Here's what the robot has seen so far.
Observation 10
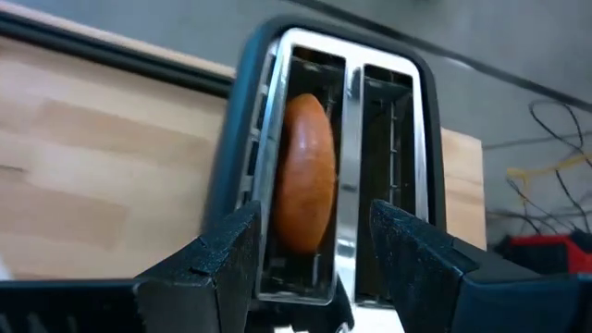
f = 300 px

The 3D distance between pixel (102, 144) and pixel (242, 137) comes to 22.7 cm.
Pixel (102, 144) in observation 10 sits 30.7 cm from the camera.
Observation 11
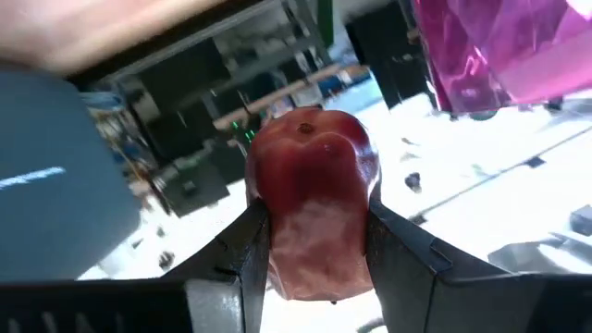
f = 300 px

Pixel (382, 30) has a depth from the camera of 324.8 cm.
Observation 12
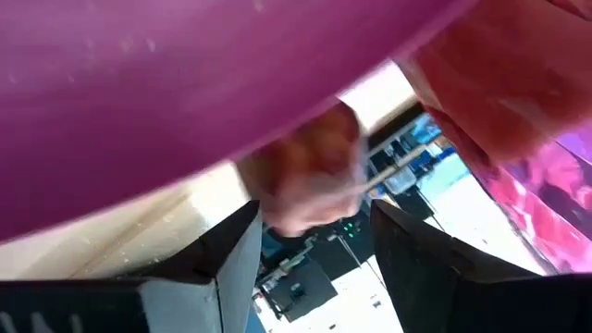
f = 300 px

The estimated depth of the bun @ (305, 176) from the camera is 11.2 cm.
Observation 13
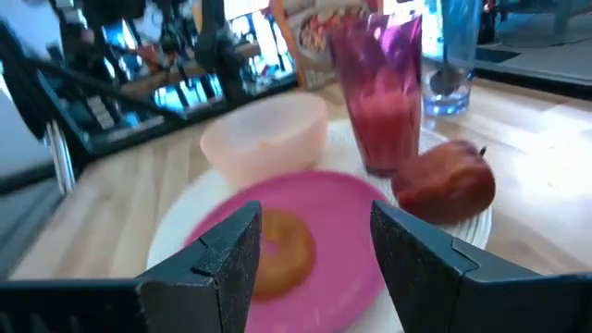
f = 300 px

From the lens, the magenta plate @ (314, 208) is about 31.0 cm away.
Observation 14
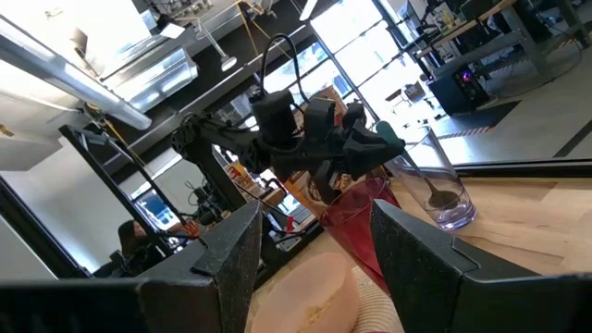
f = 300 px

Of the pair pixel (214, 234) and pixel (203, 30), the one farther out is pixel (203, 30).
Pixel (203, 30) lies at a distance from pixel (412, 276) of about 410.6 cm.
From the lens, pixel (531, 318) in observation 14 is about 4.3 cm away.
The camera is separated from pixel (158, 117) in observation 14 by 416.1 cm.
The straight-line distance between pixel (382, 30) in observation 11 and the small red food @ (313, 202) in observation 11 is 360.6 cm.
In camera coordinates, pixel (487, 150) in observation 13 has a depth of 32.3 cm.
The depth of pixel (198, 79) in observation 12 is 8.7 cm.
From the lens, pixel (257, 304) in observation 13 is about 23.3 cm away.
